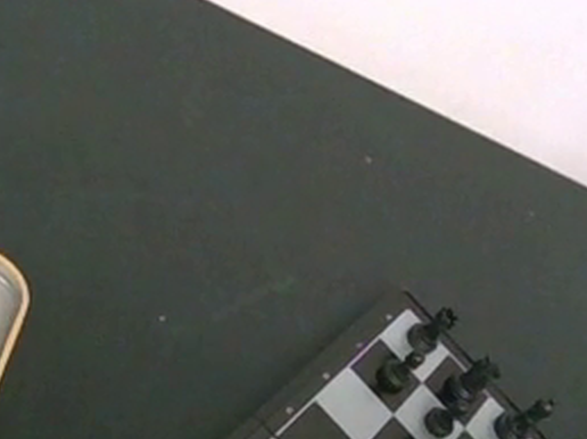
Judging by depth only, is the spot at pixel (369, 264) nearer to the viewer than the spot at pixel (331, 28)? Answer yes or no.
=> Yes
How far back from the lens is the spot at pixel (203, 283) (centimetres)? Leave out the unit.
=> 44.3
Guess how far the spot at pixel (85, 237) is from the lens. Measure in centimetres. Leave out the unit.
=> 42.4
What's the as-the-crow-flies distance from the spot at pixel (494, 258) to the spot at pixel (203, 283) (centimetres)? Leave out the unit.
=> 22.4
